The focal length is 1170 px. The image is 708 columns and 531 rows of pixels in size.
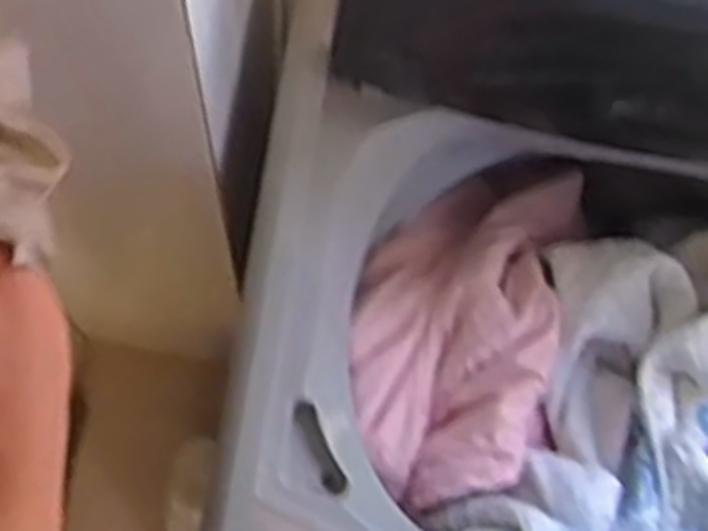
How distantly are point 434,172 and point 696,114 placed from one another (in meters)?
0.195

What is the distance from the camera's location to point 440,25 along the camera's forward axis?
684 millimetres

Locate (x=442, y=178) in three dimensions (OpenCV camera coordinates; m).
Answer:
(0.066, -0.065, 0.877)

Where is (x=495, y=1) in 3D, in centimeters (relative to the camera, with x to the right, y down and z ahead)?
(7.8, -14.7, 65.1)

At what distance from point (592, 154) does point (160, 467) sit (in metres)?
0.940

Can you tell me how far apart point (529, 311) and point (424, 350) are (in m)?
0.078

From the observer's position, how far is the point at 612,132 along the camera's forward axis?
0.798 meters

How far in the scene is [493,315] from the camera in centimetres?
82.0

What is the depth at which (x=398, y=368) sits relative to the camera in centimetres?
83.2

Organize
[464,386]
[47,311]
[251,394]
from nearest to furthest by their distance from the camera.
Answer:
[47,311] < [251,394] < [464,386]

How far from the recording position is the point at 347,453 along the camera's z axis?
0.763 meters

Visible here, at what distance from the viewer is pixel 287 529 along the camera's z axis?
0.735 m

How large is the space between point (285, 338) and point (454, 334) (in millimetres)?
133

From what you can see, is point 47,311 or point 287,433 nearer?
point 47,311

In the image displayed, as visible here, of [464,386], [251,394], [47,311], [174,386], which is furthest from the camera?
[174,386]

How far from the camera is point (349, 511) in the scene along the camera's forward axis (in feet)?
2.457

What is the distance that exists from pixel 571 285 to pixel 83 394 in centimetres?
94.8

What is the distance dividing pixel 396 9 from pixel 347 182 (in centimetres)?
15.6

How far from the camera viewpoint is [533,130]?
2.620ft

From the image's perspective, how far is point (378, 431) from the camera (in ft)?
2.732

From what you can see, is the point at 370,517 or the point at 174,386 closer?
the point at 370,517

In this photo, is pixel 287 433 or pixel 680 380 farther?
pixel 680 380

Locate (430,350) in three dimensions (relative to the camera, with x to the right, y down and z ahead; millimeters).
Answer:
(53, 59, 832)
